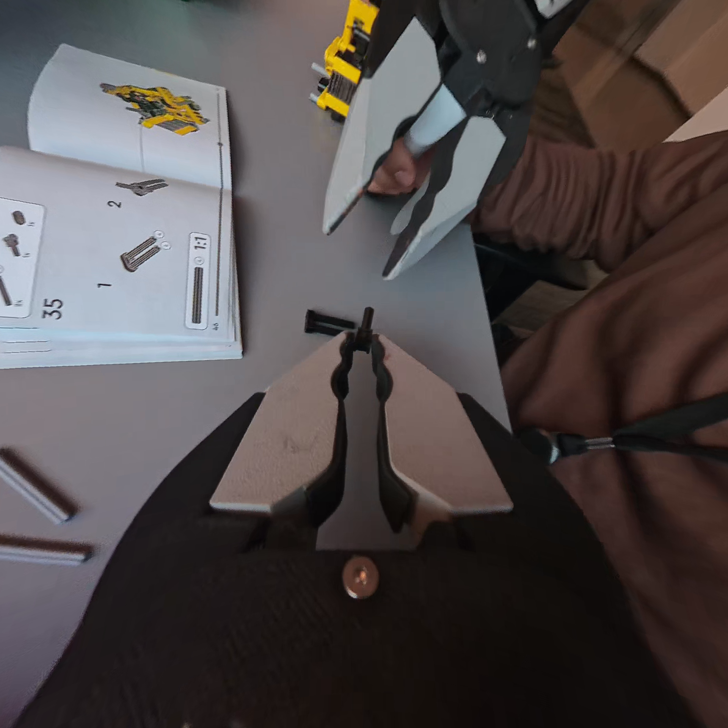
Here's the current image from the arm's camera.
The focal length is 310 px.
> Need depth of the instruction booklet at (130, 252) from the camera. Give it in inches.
That's 6.0 inches.
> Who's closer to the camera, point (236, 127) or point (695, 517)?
Going with point (695, 517).
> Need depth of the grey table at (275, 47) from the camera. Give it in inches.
Its depth is about 11.7 inches.
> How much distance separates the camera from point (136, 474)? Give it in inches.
Its depth is about 5.2 inches.
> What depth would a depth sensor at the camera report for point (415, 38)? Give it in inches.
The depth is 5.4 inches.
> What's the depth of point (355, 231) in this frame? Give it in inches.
Point (355, 231) sits about 9.3 inches away.
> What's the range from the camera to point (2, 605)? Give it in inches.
Close to 4.1 inches.
